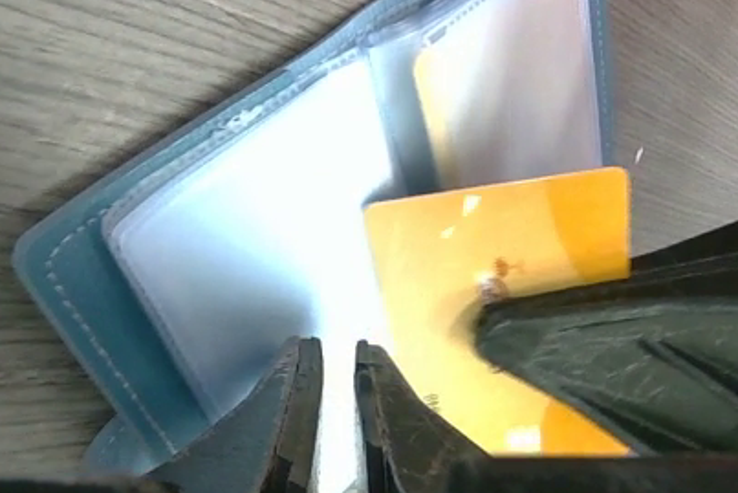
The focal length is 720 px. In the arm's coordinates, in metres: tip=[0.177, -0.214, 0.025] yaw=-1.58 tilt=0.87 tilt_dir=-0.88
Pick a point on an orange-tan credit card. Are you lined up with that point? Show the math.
Orange-tan credit card: pixel (453, 250)
Spot straight below the gripper: (295, 339)
Offset right in the picture: about 0.026 m
Offset up in the picture: about 0.020 m
Picture right, in the arm's axes = (cos(yaw), sin(yaw)) = (cos(-1.58), sin(-1.58)) = (-0.009, -1.000)
Picture up, in the arm's axes = (-sin(yaw), cos(yaw)) = (1.000, -0.009)
Move = offset right * picture right + offset up * picture up = 0.026 * (-0.009, -1.000) + 0.020 * (1.000, -0.009) = (0.020, -0.026) m
Target = tip + move = (0.177, -0.214) + (0.020, -0.026) = (0.197, -0.240) m
Distance to move = sqrt(0.020^2 + (-0.026)^2) = 0.033 m
Lined up (within 0.02 m)? 0.033 >= 0.02, so no
